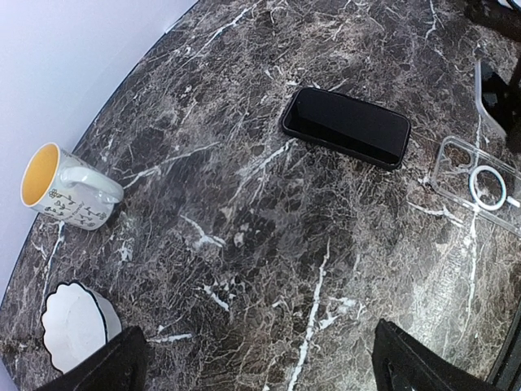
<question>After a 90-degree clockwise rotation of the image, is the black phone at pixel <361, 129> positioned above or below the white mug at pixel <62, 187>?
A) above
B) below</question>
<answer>B)</answer>
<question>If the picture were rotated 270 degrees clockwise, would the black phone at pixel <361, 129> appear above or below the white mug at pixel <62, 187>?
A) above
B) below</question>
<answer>A)</answer>
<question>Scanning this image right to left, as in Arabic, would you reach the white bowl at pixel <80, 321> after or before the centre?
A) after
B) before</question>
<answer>A)</answer>
